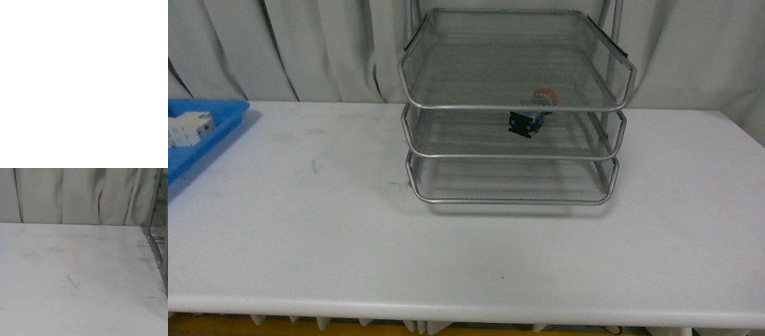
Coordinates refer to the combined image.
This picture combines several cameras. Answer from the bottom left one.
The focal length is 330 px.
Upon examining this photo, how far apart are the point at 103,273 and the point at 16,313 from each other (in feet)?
0.600

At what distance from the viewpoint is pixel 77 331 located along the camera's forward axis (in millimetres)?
474

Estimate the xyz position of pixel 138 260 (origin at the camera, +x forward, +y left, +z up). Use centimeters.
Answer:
(64.8, -10.6, -1.7)

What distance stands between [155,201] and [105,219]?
123 mm

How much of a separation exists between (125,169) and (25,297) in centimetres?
34.1

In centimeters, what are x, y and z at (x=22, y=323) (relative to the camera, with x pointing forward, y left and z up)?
(48.3, 9.2, -10.7)

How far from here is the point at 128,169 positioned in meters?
0.687

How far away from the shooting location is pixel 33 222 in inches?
30.47

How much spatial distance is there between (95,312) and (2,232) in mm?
337

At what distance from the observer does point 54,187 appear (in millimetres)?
724

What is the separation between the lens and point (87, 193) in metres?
0.712

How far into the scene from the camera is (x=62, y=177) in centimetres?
71.0

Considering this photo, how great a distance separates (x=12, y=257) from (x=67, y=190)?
0.189 m

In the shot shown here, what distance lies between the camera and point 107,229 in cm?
76.8

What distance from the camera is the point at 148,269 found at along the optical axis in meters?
0.622

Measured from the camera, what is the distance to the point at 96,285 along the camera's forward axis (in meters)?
0.571

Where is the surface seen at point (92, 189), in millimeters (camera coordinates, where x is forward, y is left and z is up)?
(717, -18, 137)
